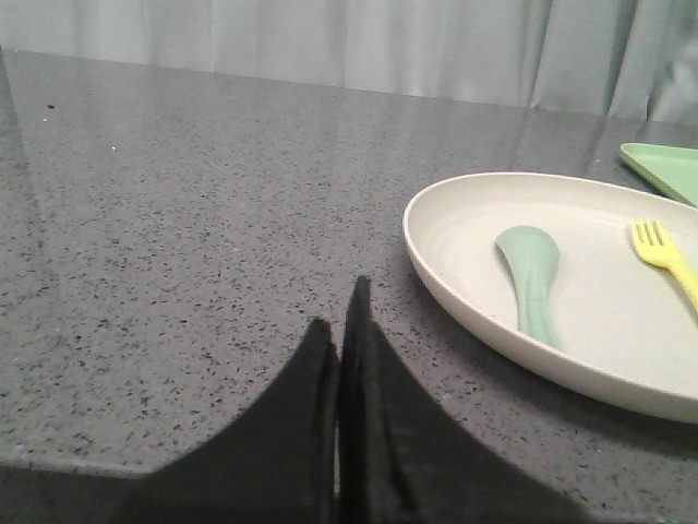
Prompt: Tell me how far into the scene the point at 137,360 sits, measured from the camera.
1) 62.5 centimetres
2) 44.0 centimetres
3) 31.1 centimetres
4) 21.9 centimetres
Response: 4

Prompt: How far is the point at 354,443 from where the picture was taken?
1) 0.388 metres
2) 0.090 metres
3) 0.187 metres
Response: 2

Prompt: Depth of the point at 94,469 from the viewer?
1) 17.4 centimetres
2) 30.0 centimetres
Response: 1

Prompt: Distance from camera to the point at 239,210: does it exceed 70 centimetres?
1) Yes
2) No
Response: 2

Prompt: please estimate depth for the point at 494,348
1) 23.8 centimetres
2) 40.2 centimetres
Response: 1

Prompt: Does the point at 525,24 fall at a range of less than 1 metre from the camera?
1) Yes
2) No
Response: 1

